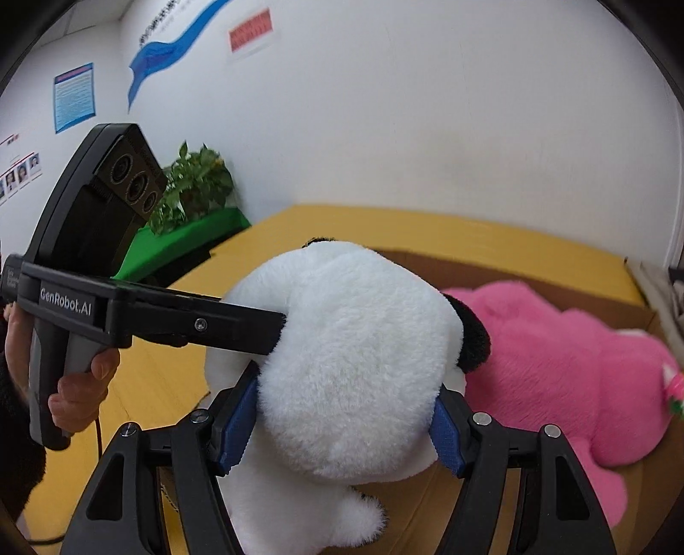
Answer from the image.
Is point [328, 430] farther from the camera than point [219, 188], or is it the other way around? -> Point [219, 188], I'd say.
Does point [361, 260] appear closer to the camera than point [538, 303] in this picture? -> Yes.
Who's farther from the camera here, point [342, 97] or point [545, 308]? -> Point [342, 97], it's more distant.
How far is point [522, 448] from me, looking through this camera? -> About 6.0 cm from the camera.
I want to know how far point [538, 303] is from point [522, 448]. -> Looks like 16.1 cm.
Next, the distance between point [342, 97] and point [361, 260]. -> Roughly 68.4 cm.
